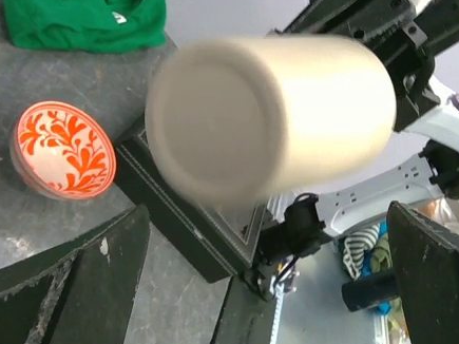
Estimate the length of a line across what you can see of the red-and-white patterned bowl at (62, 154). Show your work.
True size ~ 11.4 cm
Opposite edges: (11, 150), (113, 150)
Size in the image = 113 - 11 = 102 px
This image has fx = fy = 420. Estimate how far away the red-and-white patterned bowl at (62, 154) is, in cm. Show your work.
Depth = focal length * true size / size in the image = 420 * 11.4 / 102 = 46.9 cm
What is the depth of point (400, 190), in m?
0.645
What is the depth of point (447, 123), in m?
0.479
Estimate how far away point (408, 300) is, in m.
0.124
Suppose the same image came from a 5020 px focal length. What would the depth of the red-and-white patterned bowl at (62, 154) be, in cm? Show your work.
Depth = focal length * true size / size in the image = 5020 * 11.4 / 102 = 561.1 cm
